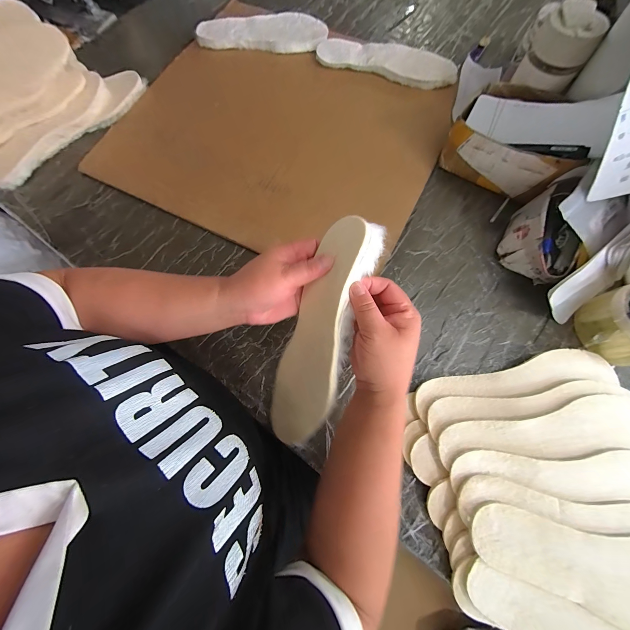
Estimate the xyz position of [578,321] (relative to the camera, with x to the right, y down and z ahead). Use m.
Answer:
(0.387, 0.009, 0.401)

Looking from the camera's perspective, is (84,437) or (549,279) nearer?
(84,437)

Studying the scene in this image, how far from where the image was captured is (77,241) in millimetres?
476

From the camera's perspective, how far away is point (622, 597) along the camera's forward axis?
28.4 centimetres

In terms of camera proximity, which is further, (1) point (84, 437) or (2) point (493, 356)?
(2) point (493, 356)

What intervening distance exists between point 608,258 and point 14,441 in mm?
618

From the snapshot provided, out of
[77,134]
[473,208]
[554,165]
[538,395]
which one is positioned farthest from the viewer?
[77,134]

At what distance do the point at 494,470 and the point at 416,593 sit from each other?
1136 mm

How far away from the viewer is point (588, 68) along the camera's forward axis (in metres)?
0.394

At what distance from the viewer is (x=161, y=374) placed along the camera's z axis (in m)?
0.264

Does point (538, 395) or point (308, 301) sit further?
point (538, 395)

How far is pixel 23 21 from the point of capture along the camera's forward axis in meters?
0.475

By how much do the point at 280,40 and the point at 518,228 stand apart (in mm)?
615

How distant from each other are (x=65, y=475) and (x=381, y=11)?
0.965 meters

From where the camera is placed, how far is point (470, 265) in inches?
17.50

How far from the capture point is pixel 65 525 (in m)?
0.153

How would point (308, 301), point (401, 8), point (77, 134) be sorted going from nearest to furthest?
point (308, 301), point (77, 134), point (401, 8)

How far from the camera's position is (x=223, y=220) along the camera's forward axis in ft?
1.582

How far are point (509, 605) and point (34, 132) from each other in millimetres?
1008

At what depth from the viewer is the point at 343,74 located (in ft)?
1.828

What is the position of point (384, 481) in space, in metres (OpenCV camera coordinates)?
(0.063, 0.149, 0.245)

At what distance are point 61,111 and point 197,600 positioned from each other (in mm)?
772

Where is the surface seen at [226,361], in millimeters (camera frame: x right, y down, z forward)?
(-132, 70, 408)
